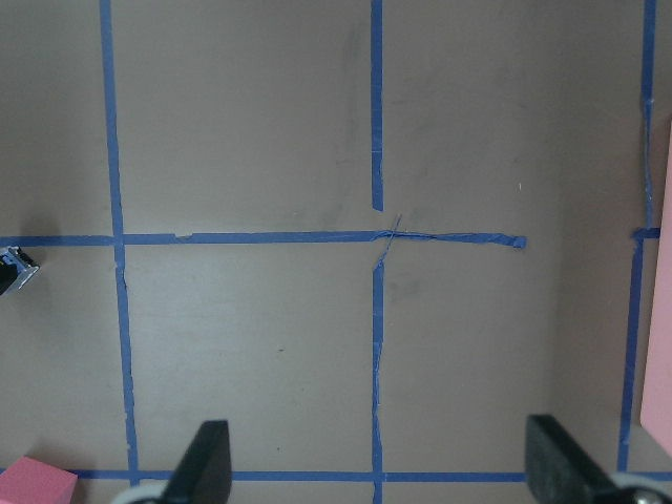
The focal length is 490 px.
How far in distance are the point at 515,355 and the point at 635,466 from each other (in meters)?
0.164

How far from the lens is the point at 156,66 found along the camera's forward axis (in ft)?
1.422

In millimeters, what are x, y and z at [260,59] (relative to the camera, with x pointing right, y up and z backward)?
(-67, 171, -430)

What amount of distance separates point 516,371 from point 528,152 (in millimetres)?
202

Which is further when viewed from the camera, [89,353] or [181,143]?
[89,353]

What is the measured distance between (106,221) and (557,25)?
437mm

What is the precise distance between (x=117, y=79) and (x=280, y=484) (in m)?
0.415

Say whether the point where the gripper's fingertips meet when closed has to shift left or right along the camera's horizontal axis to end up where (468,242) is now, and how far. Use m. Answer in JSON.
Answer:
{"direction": "right", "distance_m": 0.108}

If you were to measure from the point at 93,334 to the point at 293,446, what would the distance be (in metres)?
0.222

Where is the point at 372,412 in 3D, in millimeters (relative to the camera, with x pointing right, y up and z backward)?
(34, -153, -471)

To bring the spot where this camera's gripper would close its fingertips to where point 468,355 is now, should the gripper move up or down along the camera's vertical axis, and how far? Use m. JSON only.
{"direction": "down", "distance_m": 0.038}

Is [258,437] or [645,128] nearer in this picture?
[645,128]

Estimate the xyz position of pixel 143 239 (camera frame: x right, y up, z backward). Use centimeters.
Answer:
(-18.1, 1.3, -45.5)

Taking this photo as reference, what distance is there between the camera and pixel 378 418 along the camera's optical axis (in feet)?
1.547

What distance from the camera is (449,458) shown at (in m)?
0.474

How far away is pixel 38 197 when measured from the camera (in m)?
0.453

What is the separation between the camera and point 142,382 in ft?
1.559

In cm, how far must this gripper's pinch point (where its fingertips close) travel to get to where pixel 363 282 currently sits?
29.5

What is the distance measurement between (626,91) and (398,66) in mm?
199

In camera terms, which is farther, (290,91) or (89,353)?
(89,353)

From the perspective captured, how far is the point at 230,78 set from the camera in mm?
433

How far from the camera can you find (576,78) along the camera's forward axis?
422 mm

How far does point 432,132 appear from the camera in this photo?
0.433 meters

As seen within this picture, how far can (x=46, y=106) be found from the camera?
441 millimetres

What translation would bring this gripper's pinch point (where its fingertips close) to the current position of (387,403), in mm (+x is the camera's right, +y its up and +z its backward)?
(37, -87, -309)
